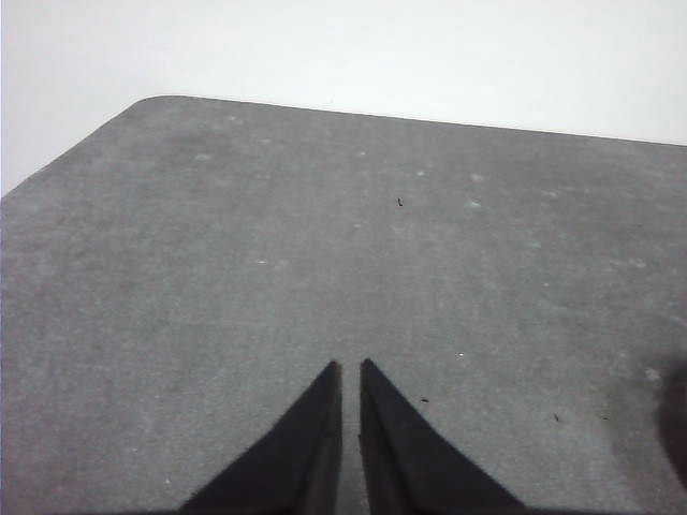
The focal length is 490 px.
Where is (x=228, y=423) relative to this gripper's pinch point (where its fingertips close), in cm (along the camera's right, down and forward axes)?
(-6.3, 5.3, 12.2)

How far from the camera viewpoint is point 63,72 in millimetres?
663

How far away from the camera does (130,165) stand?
48.4cm

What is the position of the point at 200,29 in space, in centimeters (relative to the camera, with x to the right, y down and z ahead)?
(-19.6, -29.7, 63.6)

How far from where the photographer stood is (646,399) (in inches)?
11.29

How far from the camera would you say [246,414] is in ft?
0.82

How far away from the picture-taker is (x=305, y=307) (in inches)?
12.87

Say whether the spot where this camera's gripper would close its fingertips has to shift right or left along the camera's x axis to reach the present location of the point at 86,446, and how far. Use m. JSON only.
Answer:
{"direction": "left", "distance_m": 0.124}

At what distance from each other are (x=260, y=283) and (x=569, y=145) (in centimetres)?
51.8

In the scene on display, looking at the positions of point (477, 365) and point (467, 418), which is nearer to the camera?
point (467, 418)

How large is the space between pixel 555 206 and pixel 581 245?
7.6 centimetres

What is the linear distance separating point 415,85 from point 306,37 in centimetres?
16.0

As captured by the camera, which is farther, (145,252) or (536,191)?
(536,191)

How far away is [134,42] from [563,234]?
57.9 centimetres

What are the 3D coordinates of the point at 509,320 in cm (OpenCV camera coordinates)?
(10.9, 4.3, 33.6)

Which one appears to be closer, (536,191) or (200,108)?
(536,191)

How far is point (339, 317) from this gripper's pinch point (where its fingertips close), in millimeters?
199

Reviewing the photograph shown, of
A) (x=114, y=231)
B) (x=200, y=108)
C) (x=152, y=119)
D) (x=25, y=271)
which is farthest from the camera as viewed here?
(x=200, y=108)

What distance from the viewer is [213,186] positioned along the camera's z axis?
0.46m

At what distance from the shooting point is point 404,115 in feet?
2.29

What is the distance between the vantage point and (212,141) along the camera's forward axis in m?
0.56

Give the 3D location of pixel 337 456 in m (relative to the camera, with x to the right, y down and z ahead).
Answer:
(-0.003, 0.044, 0.109)

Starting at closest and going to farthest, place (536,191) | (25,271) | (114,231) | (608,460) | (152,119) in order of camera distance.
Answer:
(608,460) < (25,271) < (114,231) < (536,191) < (152,119)

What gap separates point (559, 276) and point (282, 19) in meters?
0.47

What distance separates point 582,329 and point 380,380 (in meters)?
0.27

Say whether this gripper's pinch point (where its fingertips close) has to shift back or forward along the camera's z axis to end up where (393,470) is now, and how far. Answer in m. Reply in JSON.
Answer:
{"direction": "back", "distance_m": 0.047}

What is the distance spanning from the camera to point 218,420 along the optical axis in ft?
0.81
